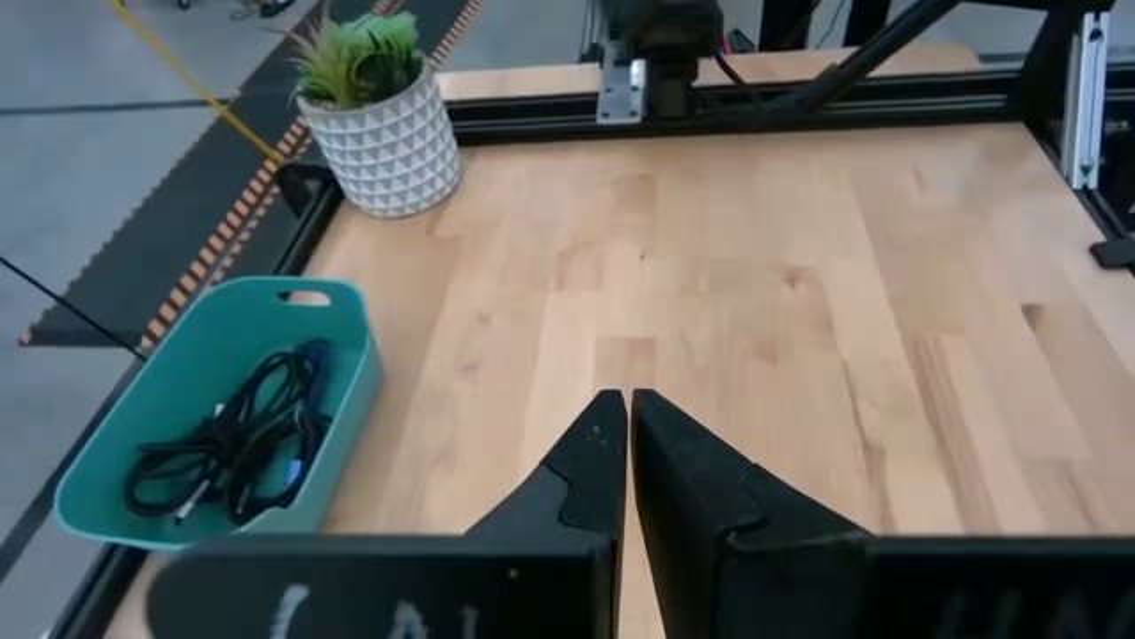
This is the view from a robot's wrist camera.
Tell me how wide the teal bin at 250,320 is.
15.4 cm.

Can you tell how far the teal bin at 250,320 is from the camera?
46.0 cm.

